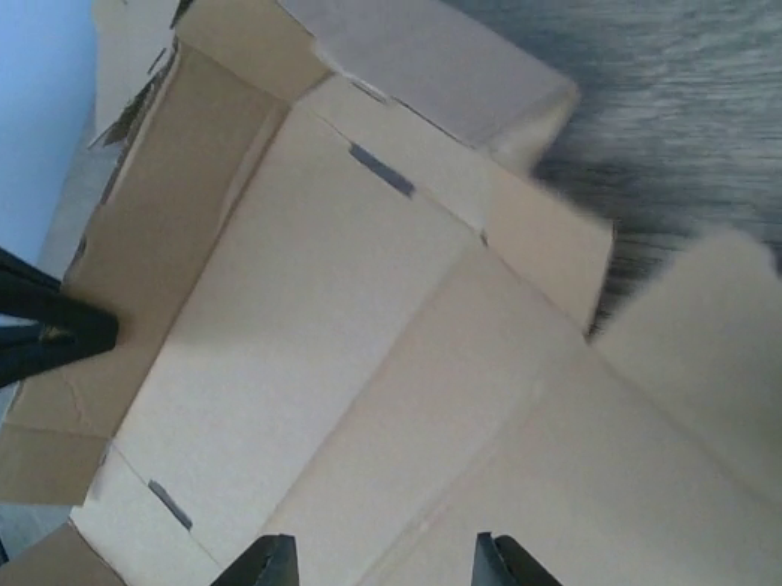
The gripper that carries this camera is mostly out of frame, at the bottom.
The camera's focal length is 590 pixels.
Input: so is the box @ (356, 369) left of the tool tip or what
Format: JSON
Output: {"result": true}
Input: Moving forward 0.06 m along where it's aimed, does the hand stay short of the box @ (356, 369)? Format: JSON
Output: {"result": true}
